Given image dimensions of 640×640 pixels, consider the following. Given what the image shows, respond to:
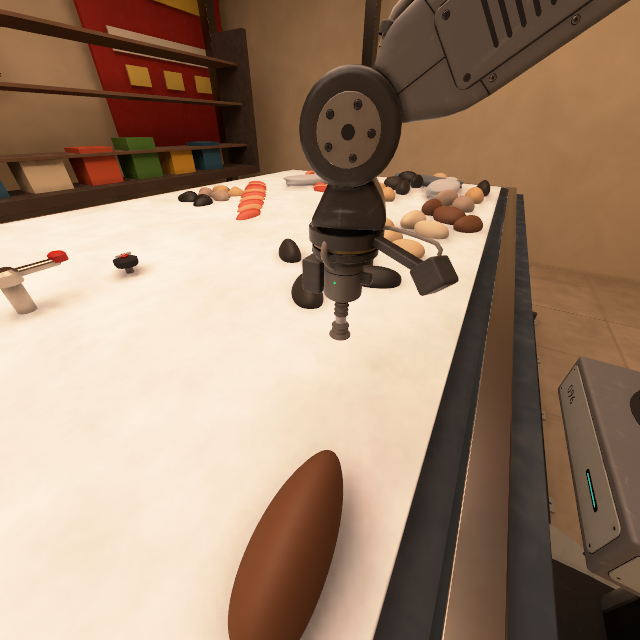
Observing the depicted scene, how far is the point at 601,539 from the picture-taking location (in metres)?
0.287

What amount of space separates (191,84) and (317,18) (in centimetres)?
145.1

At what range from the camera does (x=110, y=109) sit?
2520 millimetres

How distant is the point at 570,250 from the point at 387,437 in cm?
343.1

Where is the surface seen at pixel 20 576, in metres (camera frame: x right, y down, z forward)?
(-0.224, 0.191, 0.211)

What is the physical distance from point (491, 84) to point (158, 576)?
40.5 cm

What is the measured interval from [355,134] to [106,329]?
48.8cm

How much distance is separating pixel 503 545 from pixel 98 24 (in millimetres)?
3814

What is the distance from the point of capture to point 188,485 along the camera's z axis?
0.870 feet

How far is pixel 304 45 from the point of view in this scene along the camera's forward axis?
298.2cm

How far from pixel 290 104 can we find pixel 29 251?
353.7 cm

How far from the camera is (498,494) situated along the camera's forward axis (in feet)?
0.883

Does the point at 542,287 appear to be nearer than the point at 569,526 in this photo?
No

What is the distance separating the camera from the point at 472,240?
843mm

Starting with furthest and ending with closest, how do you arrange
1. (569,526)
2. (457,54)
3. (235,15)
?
(235,15)
(569,526)
(457,54)

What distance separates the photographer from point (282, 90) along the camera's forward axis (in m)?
3.314

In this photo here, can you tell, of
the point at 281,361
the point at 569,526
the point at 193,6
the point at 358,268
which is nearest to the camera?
the point at 358,268

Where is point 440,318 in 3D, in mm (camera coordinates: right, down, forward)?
(212, -3, 499)

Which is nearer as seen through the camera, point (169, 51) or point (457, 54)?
point (457, 54)

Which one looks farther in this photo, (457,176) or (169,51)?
(457,176)

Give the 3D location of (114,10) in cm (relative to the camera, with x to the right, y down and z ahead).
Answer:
(-170.0, -256.0, 233.9)

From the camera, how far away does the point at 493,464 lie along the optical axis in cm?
29.3

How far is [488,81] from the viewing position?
17.1 centimetres
